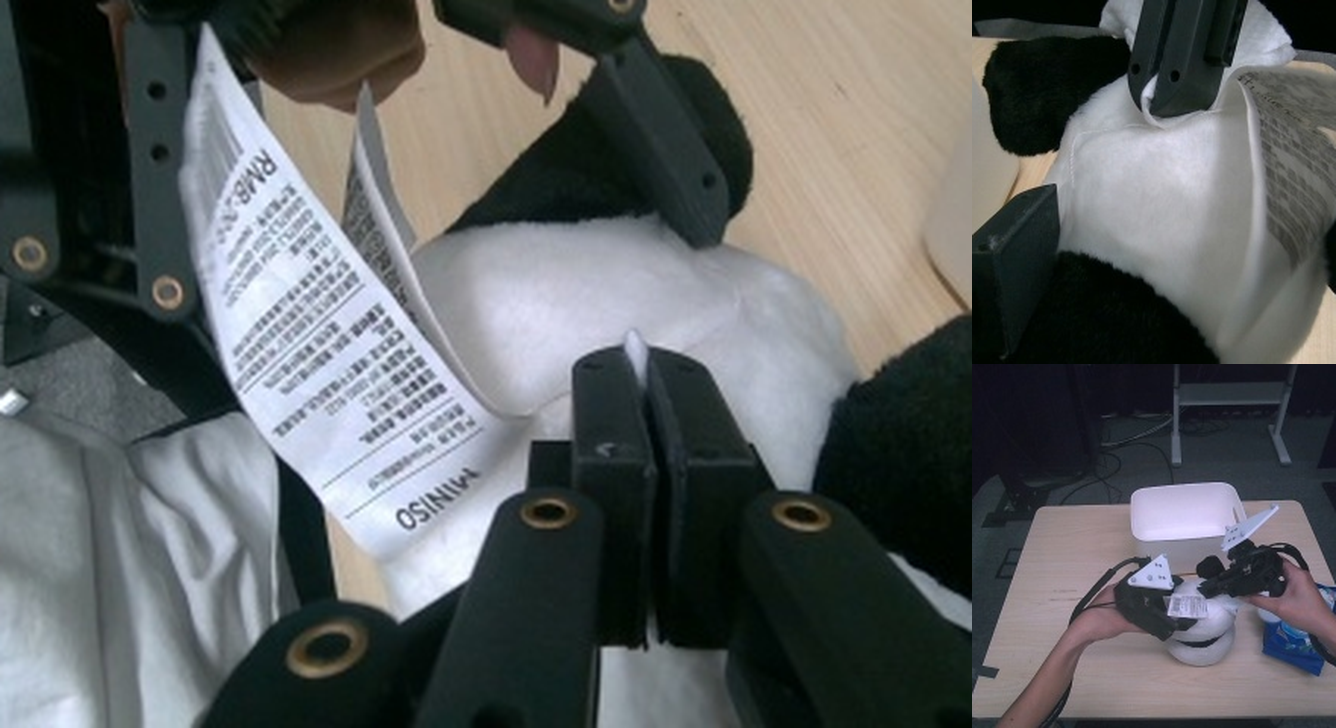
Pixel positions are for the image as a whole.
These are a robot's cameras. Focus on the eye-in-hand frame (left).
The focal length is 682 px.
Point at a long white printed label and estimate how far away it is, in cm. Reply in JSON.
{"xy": [327, 335], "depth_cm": 11.9}
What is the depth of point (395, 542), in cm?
12.2
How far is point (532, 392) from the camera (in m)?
0.121
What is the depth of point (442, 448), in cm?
11.7
